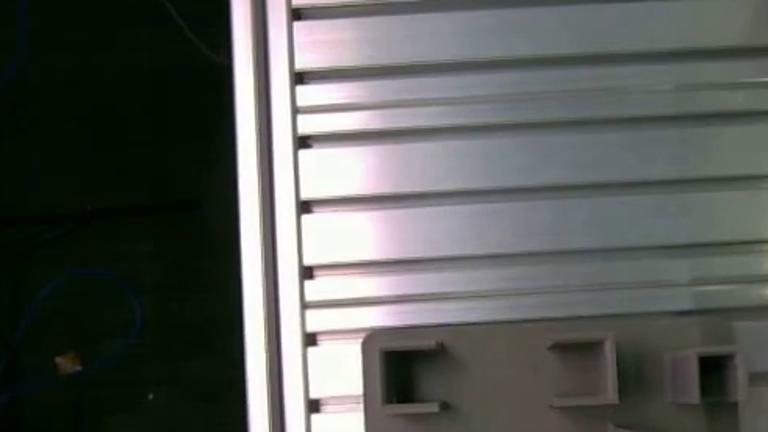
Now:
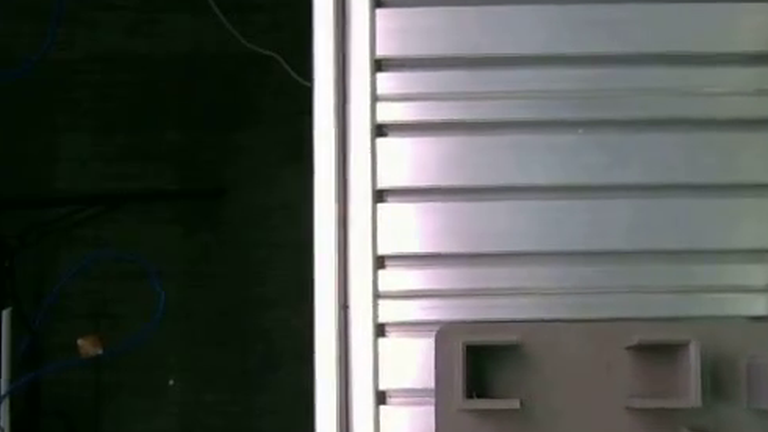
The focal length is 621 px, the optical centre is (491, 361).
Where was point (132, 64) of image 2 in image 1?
[100, 81]
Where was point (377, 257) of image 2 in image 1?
[304, 267]
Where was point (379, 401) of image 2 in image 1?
[310, 409]
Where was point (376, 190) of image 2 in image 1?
[300, 201]
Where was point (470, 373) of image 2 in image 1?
[391, 379]
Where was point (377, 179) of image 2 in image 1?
[301, 190]
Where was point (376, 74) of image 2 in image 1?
[296, 86]
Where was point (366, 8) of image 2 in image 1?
[284, 21]
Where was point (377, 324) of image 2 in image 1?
[306, 334]
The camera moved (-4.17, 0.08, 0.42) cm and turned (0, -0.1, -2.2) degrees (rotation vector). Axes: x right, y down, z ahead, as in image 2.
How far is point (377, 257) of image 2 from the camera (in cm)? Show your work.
Match in image 1: (304, 267)
Lens distortion: small
With the camera's turn undone = (304, 267) rotated by (0, 0.1, 2.2) degrees = (309, 260)
Disparity in x = 309 − 377 = -68 px
Pixels from centre = 309 − 491 = -182 px
Depth = (focal length × move right − pixels from centre × move ahead) ÷ disparity = (621 × (-4.17) − (-182) × 0.42) ÷ (-68) = (-2589.57 − (-76.44)) ÷ (-68) = -2513.13 ÷ (-68) = 37.0 cm
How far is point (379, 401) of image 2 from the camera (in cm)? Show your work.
Match in image 1: (310, 409)
Lens distortion: small
With the camera's turn undone = (310, 409) rotated by (0, 0.1, 2.2) degrees = (309, 402)
Disparity in x = 309 − 379 = -70 px
Pixels from centre = 309 − 491 = -182 px
Depth = (focal length × move right − pixels from centre × move ahead) ÷ disparity = (621 × (-4.17) − (-182) × 0.42) ÷ (-70) = (-2589.57 − (-76.44)) ÷ (-70) = -2513.13 ÷ (-70) = 35.9 cm
